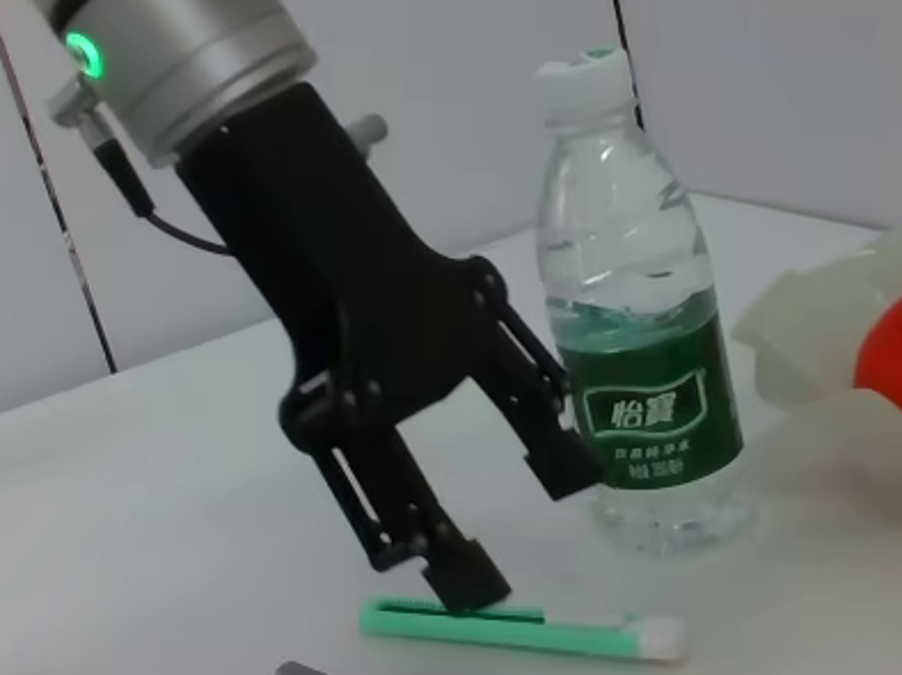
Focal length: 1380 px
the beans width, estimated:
Not in this picture
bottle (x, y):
column 637, row 335
